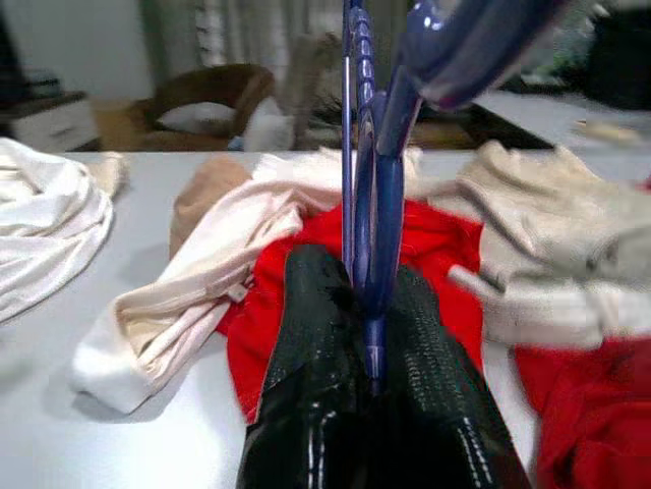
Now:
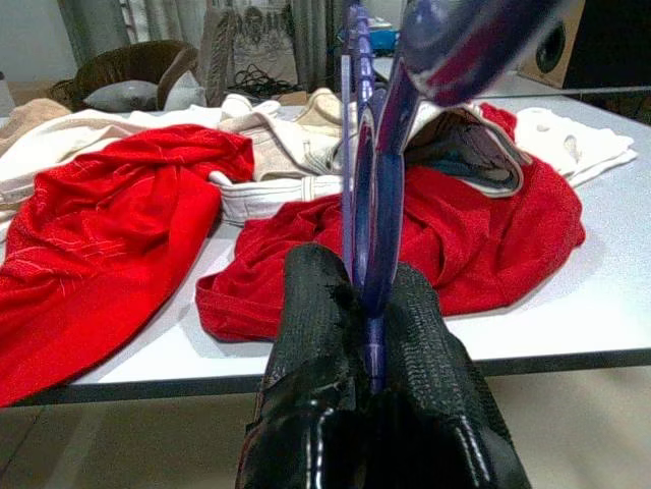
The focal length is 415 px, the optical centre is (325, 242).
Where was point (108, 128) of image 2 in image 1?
[290, 193]
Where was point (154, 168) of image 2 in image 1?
hidden
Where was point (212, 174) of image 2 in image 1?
[452, 271]
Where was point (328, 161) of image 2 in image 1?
[591, 259]
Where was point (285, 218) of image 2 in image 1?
[605, 360]
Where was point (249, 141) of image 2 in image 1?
[480, 225]
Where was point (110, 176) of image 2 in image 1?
hidden
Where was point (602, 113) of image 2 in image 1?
out of view
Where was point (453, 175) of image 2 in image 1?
out of view
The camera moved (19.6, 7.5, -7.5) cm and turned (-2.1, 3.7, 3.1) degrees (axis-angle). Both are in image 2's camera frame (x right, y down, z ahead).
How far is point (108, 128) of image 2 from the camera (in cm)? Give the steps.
Match in image 1: (290, 193)
Lens distortion: small
Corrected for the turn = (290, 193) rotated by (2.1, -3.7, -3.1) degrees = (260, 180)
Disparity in x = 260 - 108 = 152 px
Pixels from centre = 260 - 325 = -65 px
Depth = (focal length * move right - pixels from centre * move ahead) / disparity = (415 * 19.6 - (-65) * (-7.5)) / 152 = (8134 - 487.5) / 152 = 7646.5 / 152 = 50.3 cm
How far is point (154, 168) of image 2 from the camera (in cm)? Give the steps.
Match in image 1: hidden, so can't triangulate
Depth by eye ~ 41.5 cm
